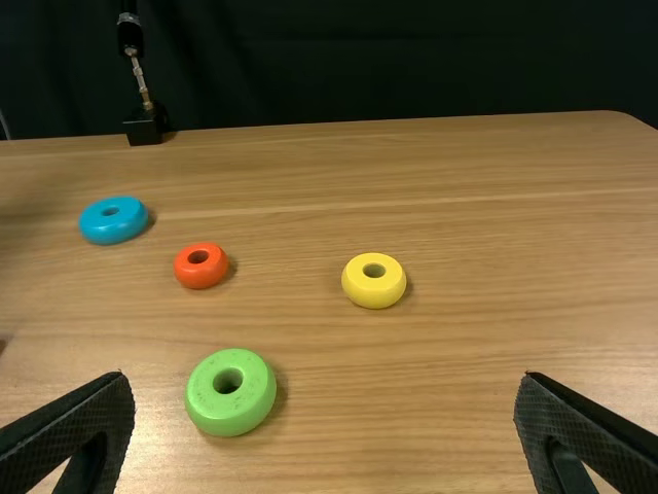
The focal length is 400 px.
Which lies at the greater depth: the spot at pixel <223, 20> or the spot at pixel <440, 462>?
The farther one is the spot at pixel <223, 20>.
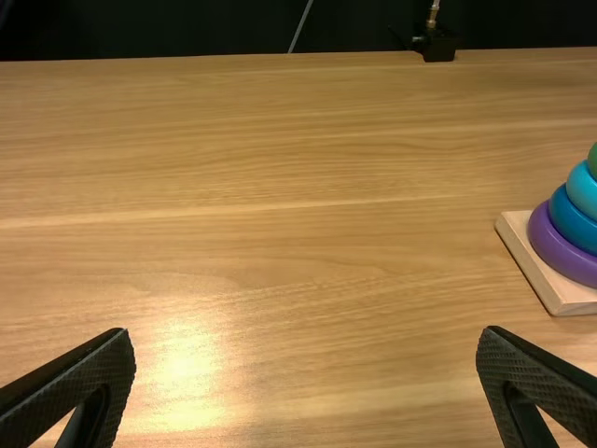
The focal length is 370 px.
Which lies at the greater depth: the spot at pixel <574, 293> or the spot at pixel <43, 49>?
The farther one is the spot at pixel <43, 49>.
